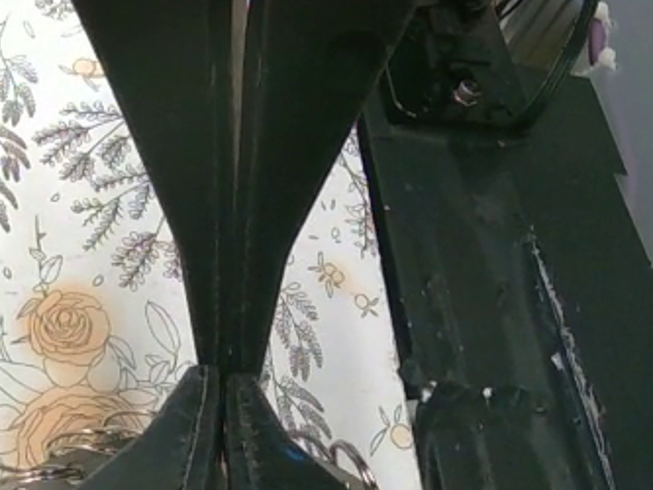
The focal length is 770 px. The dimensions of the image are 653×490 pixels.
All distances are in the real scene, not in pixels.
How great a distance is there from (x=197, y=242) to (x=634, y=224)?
0.915 feet

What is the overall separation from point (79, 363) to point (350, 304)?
99mm

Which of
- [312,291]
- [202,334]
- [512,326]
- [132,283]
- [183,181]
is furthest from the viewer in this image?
[512,326]

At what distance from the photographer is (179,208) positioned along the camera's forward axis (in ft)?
0.391

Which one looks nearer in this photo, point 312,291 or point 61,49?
point 312,291

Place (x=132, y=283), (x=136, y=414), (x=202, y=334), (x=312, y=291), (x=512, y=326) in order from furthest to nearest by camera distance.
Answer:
(x=512, y=326)
(x=312, y=291)
(x=132, y=283)
(x=136, y=414)
(x=202, y=334)

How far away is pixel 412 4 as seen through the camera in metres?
0.093

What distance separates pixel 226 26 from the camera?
9.8 cm

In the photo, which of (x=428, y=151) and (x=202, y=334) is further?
(x=428, y=151)

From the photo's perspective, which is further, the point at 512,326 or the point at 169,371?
the point at 512,326

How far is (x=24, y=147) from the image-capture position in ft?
0.900

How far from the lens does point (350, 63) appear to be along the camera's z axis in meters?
0.100

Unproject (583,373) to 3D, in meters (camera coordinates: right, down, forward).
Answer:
(0.095, 0.048, 0.296)

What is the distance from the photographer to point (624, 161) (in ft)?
1.250

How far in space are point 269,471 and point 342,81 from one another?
0.165 ft

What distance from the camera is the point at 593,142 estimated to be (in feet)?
1.252

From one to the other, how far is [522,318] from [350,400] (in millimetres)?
85

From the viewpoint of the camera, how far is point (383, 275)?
0.296m

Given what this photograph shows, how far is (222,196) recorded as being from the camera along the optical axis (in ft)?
0.386

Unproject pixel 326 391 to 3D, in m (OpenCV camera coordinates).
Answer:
(0.000, 0.049, 0.257)

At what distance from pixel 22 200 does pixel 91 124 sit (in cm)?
4.6

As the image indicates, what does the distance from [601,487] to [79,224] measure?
7.93 inches

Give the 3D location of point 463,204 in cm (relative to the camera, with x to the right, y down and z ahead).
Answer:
(5.6, -1.6, 33.1)
